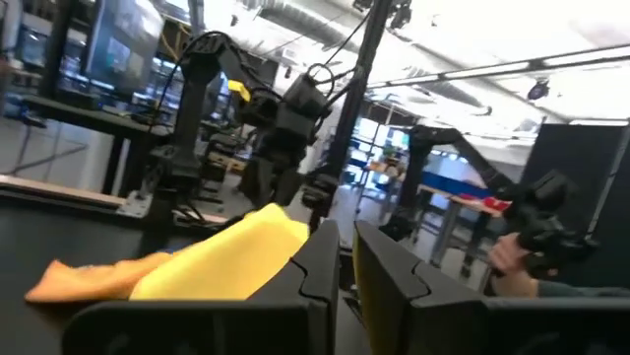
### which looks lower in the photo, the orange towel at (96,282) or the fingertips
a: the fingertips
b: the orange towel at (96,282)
b

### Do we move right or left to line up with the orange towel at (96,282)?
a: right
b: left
b

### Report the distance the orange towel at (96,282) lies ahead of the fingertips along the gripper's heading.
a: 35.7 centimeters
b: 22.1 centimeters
b

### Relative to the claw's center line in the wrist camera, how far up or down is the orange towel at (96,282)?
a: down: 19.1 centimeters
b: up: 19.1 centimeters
a

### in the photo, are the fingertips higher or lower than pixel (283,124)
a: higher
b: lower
b

